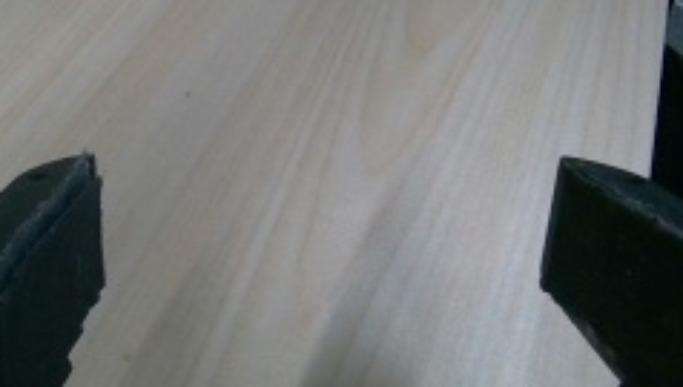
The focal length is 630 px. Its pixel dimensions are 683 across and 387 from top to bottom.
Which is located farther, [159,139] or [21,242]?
[159,139]

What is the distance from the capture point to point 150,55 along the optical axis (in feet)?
0.50

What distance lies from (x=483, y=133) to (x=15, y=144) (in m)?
0.12

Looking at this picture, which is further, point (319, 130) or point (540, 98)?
point (540, 98)

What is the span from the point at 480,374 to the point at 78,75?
0.11m

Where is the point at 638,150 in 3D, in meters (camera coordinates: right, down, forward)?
(0.079, -0.012, 0.177)

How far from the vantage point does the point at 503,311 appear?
0.14 meters

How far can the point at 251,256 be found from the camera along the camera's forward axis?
135mm

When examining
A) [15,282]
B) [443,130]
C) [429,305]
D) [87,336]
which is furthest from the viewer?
[443,130]

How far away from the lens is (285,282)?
5.30 inches

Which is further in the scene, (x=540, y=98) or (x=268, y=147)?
(x=540, y=98)

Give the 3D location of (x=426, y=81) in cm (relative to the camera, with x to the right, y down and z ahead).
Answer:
(2.2, -3.0, 17.0)

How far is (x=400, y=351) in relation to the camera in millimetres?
134

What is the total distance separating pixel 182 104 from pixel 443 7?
3.34 inches

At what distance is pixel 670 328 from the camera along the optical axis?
0.08m

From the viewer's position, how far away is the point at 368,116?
160 millimetres

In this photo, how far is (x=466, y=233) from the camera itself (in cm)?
15.1

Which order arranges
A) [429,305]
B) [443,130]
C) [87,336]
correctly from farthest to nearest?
[443,130] → [429,305] → [87,336]

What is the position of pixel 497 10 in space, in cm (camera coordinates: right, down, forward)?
(4.6, -5.5, 19.0)

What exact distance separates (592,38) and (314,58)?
0.288ft

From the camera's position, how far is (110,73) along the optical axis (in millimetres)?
148

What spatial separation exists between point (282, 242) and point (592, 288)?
0.07 m
